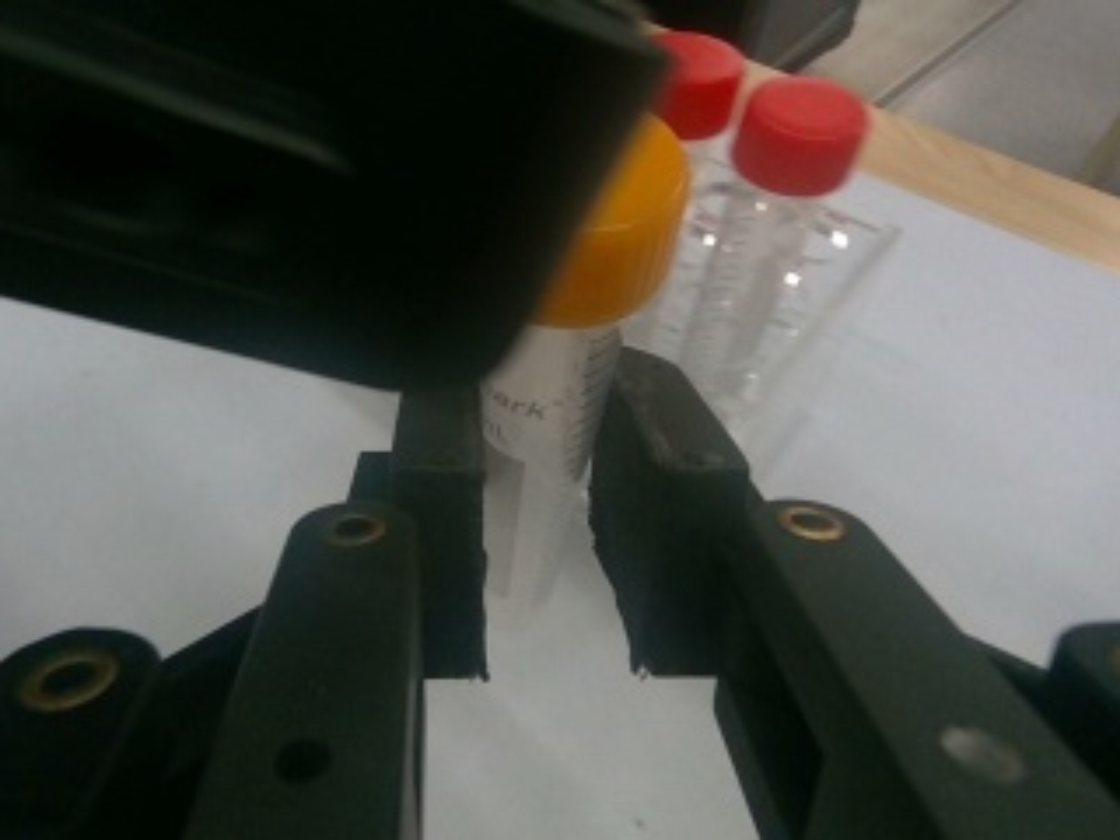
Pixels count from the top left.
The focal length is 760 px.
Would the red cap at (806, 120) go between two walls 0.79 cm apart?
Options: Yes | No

No

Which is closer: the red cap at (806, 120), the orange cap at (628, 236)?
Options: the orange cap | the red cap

the orange cap

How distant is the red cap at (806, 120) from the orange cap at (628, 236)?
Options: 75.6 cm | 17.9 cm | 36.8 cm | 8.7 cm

8.7 cm

